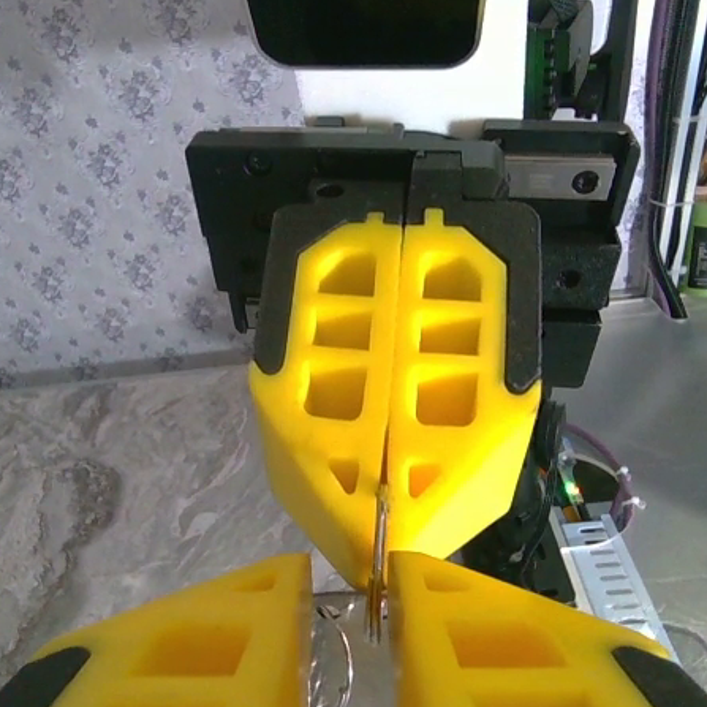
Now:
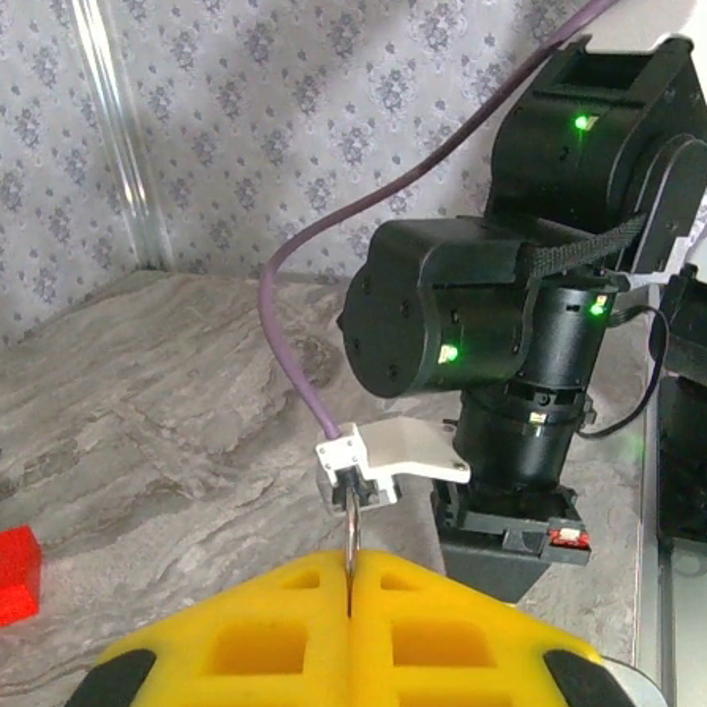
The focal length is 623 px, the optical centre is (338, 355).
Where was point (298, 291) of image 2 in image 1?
[51, 401]
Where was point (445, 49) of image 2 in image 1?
[153, 118]
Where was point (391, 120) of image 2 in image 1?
[112, 197]
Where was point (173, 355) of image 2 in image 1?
out of view
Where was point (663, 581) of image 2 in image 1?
hidden
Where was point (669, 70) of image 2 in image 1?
moved
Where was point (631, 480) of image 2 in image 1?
hidden
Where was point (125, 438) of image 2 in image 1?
out of view
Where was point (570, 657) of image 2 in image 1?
on the gripper
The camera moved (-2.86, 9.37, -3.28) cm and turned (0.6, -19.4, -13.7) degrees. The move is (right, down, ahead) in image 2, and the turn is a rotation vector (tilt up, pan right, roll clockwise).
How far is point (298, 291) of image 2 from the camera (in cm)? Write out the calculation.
Match in image 1: (51, 401)
Lens distortion: small
With the camera's turn undone = (51, 401) rotated by (-0.6, 19.4, 13.7) degrees = (275, 364)
Parallax in y = 364 − 291 = 73 px
Pixels from centre = 364 − 355 = 9 px
Depth = (focal length × move down − pixels from centre × move ahead) ÷ parallax = (623 × 9.37 − 9 × (-3.28)) ÷ 73 = (5837.51 − (-29.52)) ÷ 73 = 5867.03 ÷ 73 = 80.4 cm
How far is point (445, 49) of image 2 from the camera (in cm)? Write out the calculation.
Match in image 1: (153, 118)
Lens distortion: small
With the camera's turn undone = (153, 118) rotated by (-0.6, 19.4, 13.7) degrees = (426, 120)
Parallax in y = 120 − 49 = 71 px
Pixels from centre = 120 − 355 = -235 px
Depth = (focal length × move down − pixels from centre × move ahead) ÷ parallax = (623 × 9.37 − (-235) × (-3.28)) ÷ 71 = (5837.51 − 770.8) ÷ 71 = 5066.71 ÷ 71 = 71.4 cm
